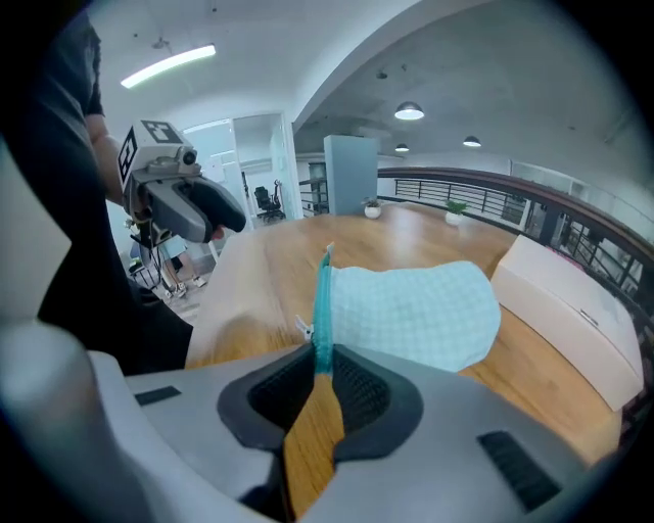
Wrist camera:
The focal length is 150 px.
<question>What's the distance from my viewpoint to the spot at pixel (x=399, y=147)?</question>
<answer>4.42 meters</answer>
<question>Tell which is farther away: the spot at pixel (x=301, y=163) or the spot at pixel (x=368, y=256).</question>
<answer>the spot at pixel (x=301, y=163)</answer>
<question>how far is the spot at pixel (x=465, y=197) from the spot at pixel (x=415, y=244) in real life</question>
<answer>6.33 meters</answer>
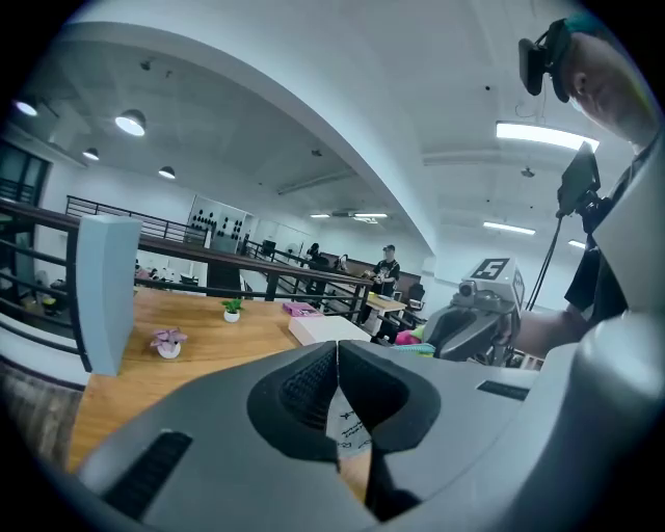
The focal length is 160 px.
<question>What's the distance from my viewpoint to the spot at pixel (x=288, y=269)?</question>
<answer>1.11 meters</answer>
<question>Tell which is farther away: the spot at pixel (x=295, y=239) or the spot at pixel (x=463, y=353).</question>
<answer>the spot at pixel (x=295, y=239)</answer>
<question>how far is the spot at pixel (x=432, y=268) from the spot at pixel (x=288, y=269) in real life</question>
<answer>4.55 meters</answer>
